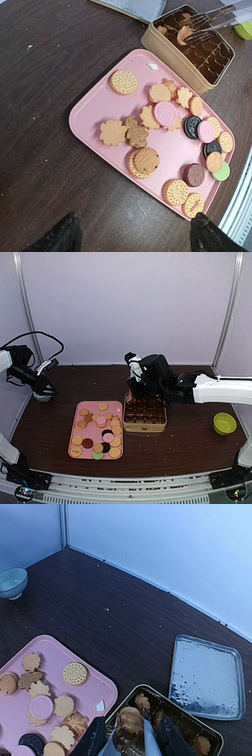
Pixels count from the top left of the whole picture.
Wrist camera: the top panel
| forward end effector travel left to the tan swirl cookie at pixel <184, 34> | 27.1 cm |
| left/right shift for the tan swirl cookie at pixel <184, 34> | 8.9 cm right |
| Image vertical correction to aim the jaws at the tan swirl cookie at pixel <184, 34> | up |
